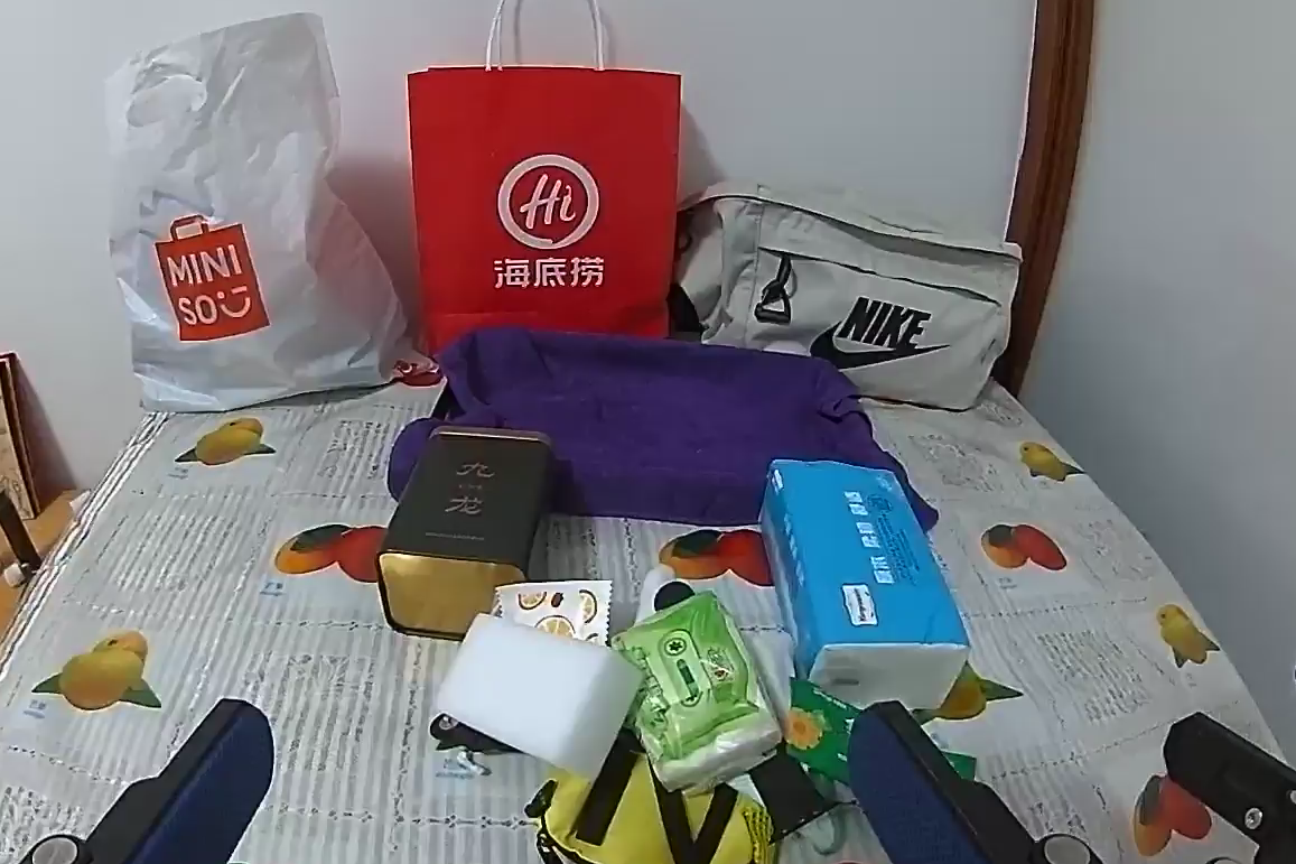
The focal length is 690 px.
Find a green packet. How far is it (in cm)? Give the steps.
Location: (700, 714)
Edge pixels: (629, 724), (754, 666)
Apparent span = √((754 − 629)² + (724 − 666)²) = 138 px
Actual span ≈ 5.8 cm
Depth = focal length × actual span ÷ apparent span = 690 × 5.8 ÷ 138 = 29.0 cm
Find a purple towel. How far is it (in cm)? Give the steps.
Location: (658, 426)
Edge pixels: (436, 411), (879, 448)
Apparent span = √((879 − 436)² + (448 − 411)²) = 445 px
Actual span ≈ 34.9 cm
Depth = focal length × actual span ÷ apparent span = 690 × 34.9 ÷ 445 = 54.1 cm
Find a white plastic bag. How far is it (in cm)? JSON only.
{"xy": [252, 285], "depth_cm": 47.3}
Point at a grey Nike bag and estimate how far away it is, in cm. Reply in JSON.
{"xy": [906, 309], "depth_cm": 56.7}
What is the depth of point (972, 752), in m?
0.307
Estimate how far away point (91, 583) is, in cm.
38.8
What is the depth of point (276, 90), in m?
0.399
